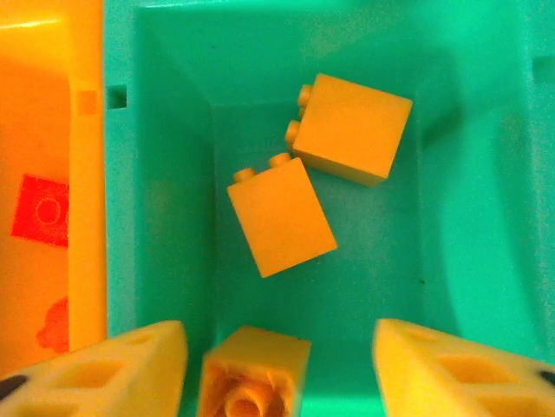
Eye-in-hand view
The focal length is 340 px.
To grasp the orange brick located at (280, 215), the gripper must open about 3.1 centimeters.
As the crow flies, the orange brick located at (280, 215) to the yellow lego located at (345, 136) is 3.9 centimeters.
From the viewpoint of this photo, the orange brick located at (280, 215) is 13.2 centimeters away.
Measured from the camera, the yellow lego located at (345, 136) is 13.2 centimeters away.
